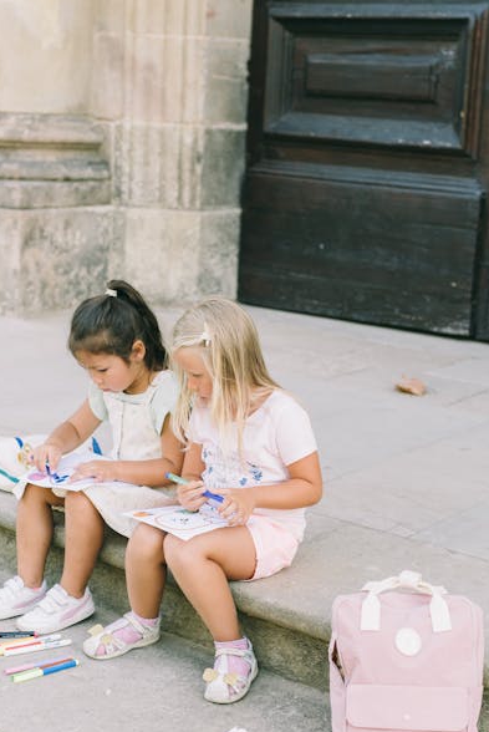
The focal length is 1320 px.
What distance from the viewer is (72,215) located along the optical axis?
20.4 ft

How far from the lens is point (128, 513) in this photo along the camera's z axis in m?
3.17

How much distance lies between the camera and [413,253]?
596 cm

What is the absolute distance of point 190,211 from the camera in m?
6.33

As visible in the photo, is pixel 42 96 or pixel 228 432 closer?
pixel 228 432

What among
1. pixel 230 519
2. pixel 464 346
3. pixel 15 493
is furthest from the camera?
pixel 464 346

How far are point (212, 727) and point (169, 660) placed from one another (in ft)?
1.15

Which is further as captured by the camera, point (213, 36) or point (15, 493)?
point (213, 36)

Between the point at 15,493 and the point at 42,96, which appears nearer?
the point at 15,493

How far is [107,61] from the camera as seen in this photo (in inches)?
246

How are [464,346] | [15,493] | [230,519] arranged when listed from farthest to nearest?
[464,346]
[15,493]
[230,519]

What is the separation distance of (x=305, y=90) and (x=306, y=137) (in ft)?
0.72

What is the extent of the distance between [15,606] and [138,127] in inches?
133

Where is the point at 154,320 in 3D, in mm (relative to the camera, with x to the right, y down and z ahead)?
(-232, -118, 3424)

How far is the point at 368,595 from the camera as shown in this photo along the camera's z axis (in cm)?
269

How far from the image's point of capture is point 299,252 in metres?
6.34

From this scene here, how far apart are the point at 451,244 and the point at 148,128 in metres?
1.54

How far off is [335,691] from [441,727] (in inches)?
9.9

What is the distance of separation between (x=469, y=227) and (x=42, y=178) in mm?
1963

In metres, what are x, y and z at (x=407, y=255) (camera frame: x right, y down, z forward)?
(0.73, -0.50, 5.98)

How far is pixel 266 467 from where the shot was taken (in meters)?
3.14

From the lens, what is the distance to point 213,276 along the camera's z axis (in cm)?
646

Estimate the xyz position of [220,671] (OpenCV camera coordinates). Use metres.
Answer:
(-0.05, 0.69, 2.96)
